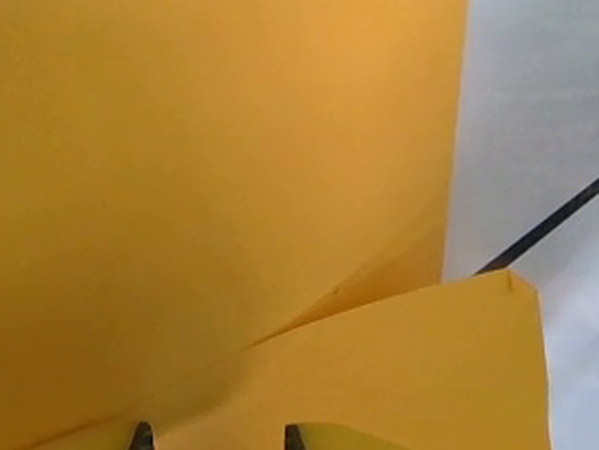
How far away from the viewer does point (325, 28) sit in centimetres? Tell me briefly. 10.1 centimetres.
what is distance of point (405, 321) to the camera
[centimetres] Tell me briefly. About 12.6 centimetres.
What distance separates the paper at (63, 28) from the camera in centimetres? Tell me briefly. Somewhere near 7.3 centimetres.
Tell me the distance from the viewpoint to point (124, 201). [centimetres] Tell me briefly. 8.4 centimetres.
